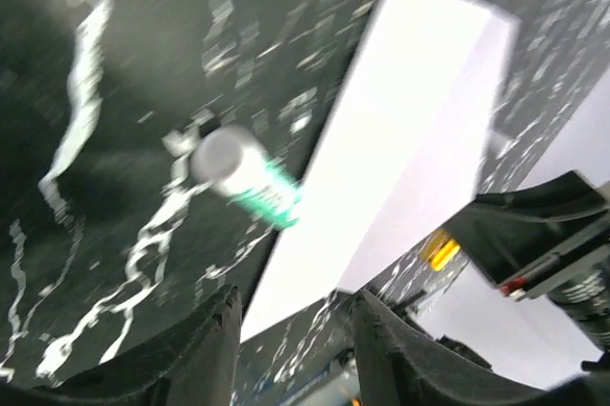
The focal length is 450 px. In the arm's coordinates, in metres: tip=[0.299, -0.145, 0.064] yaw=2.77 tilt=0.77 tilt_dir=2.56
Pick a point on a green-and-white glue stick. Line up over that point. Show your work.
Green-and-white glue stick: at (230, 163)
Spot straight below the gripper: (198, 197)
Gap right in the image: about 0.009 m
Gap up in the image: about 0.024 m
Image right, in the arm's axes = (cos(yaw), sin(yaw)) = (cos(2.77), sin(2.77)) = (-0.932, 0.363)
Image up, in the arm's axes = (-sin(yaw), cos(yaw)) = (-0.363, -0.932)
Move = gap right * image right + gap up * image up = 0.009 * (-0.932, 0.363) + 0.024 * (-0.363, -0.932) = (-0.017, -0.019) m
New position = tip + move = (0.299, -0.145) + (-0.017, -0.019) = (0.282, -0.164) m
Length of the move = sqrt((-0.017)^2 + (-0.019)^2) = 0.025 m
Lined up before moving (within 0.02 m)? 0.025 >= 0.02, so no
